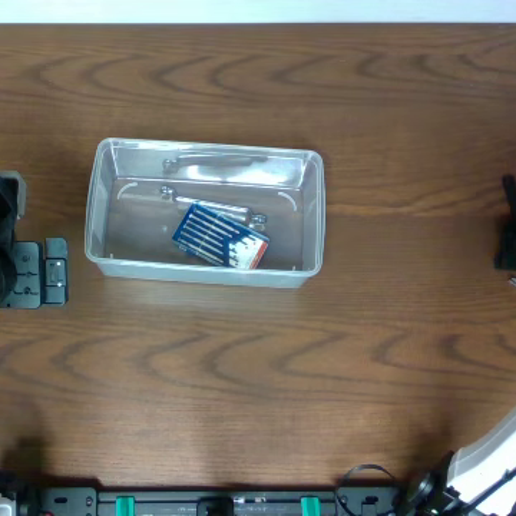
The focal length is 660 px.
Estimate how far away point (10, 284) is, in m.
0.605
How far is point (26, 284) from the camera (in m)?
0.615
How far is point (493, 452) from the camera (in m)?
0.631
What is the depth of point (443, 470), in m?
0.712
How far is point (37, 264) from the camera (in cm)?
61.2
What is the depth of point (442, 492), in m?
0.681
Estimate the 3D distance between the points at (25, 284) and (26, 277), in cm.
0.7
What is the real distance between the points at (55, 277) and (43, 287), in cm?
1.5
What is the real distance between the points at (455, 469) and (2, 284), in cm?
49.5
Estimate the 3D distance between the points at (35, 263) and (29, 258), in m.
0.007
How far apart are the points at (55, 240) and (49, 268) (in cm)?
2.8
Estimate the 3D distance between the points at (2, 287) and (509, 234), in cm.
67.1
